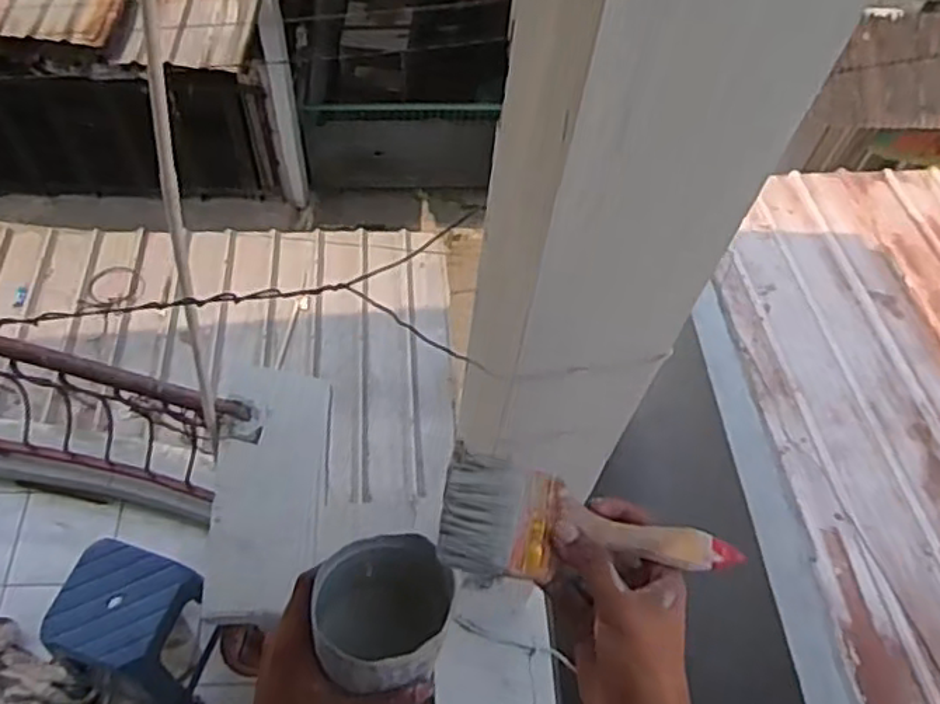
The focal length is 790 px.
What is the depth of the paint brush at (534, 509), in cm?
48.8
